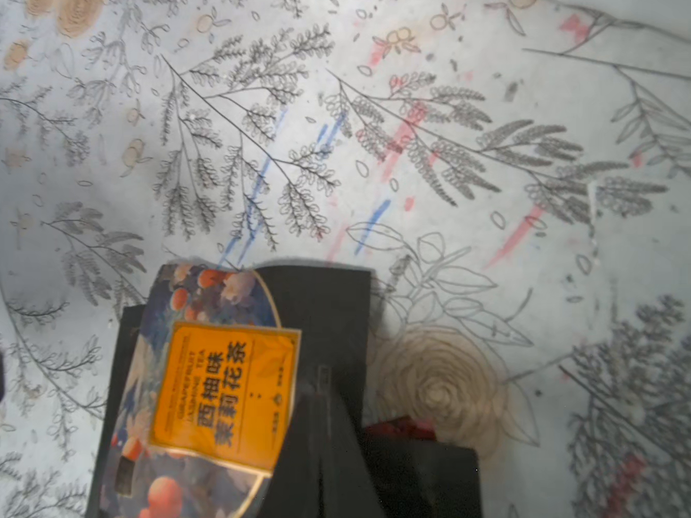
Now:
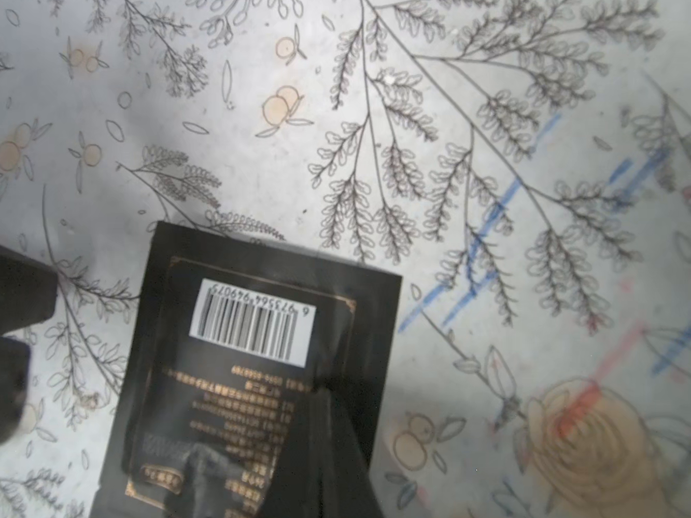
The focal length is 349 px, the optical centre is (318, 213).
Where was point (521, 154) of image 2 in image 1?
[268, 140]
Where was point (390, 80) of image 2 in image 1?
[193, 117]
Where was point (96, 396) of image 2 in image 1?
[38, 387]
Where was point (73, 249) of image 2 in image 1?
[17, 289]
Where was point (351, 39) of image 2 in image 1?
[168, 98]
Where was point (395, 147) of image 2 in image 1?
[199, 158]
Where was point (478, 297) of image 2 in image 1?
[255, 238]
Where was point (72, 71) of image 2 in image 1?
[9, 169]
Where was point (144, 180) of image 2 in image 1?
[57, 228]
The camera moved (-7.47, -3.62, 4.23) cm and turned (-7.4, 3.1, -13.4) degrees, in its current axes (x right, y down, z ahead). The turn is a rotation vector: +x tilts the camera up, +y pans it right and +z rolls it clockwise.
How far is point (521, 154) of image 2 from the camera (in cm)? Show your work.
Match in image 1: (268, 140)
Lens distortion: small
With the camera's turn undone = (268, 140) rotated by (7.4, -3.1, 13.4) degrees = (271, 78)
Disparity in x = 271 - 521 = -250 px
Pixels from centre = 271 - 318 = -47 px
Depth = (focal length * move right - pixels from centre * move ahead) / disparity = (349 * (-7.47) - (-47) * 4.23) / (-250) = (-2607.03 - (-198.81)) / (-250) = -2408.22 / (-250) = 9.6 cm
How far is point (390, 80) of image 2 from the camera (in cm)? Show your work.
Match in image 1: (193, 117)
Lens distortion: small, but non-square pixels can throw off triangulation
Estimated depth ~ 10.8 cm
